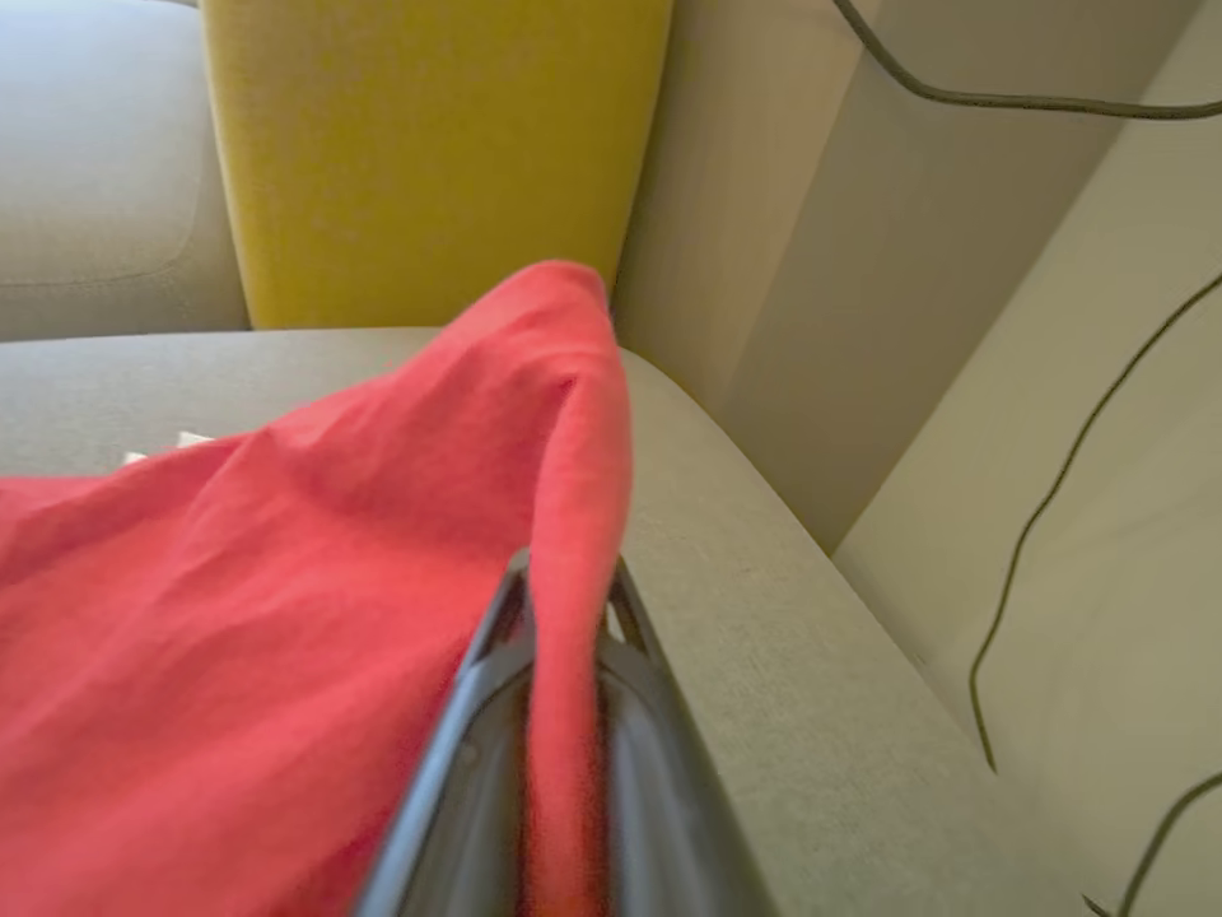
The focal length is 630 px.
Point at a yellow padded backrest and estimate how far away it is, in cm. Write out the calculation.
Location: (433, 122)
Opposite edges: (223, 163), (639, 163)
Span in pixels = 639 - 223 = 416 px
Physical span ≈ 28.8 cm
Depth = focal length · physical span / span in pixels = 630 · 28.8 / 416 = 43.6 cm
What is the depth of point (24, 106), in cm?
66.5
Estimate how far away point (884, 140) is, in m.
0.334
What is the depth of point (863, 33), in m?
0.312
